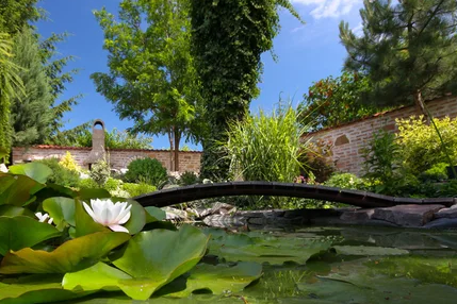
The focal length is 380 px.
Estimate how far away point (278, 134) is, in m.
4.03
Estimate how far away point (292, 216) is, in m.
3.27
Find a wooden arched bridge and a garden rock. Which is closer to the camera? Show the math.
Wooden arched bridge: pixel (280, 190), depth ≈ 285.4 cm
Garden rock: pixel (407, 214), depth ≈ 254.4 cm
Compare the depths: 254.4 < 285.4
Answer: garden rock
